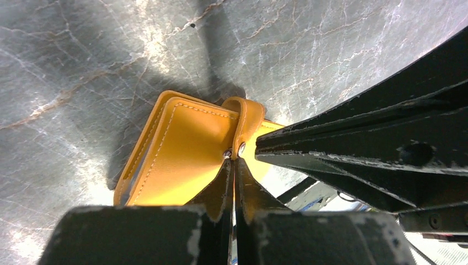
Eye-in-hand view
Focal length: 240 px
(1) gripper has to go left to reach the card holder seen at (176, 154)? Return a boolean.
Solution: True
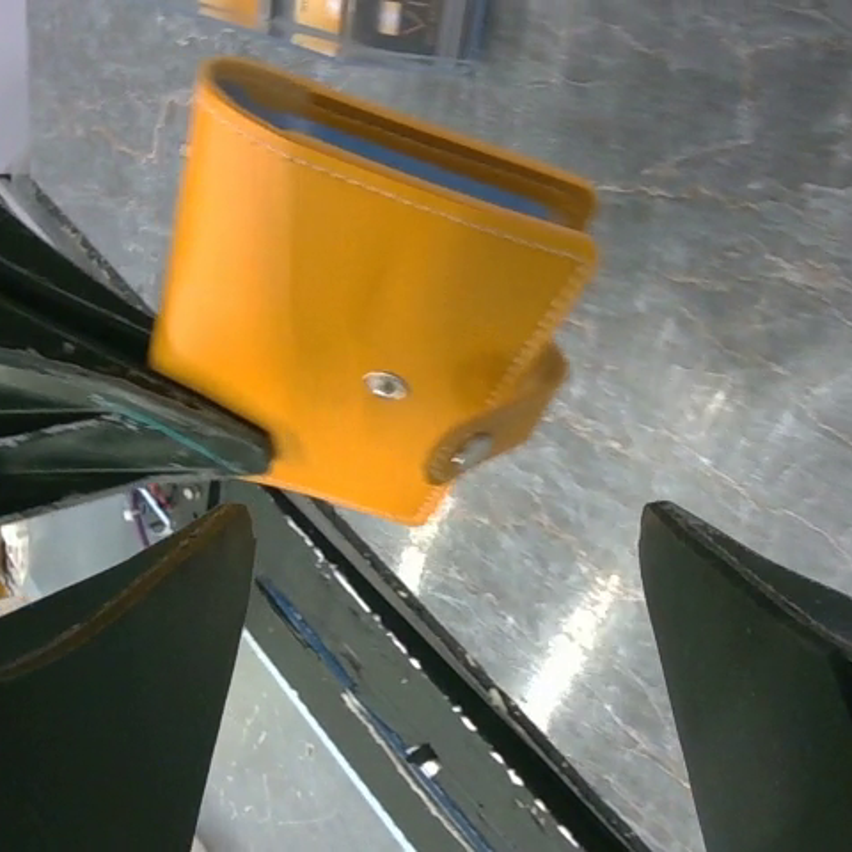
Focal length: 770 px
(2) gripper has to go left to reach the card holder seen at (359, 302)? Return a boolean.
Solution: True
